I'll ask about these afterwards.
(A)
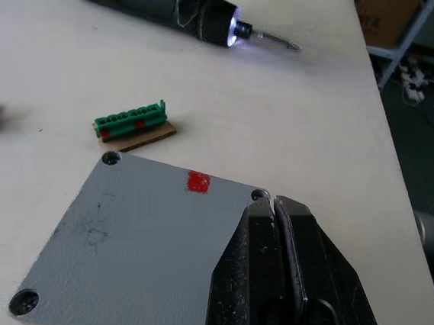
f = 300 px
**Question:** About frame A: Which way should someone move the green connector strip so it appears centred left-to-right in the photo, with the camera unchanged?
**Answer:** Right.

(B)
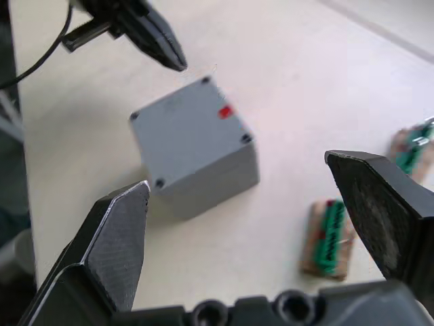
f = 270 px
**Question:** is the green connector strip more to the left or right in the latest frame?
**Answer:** Right.

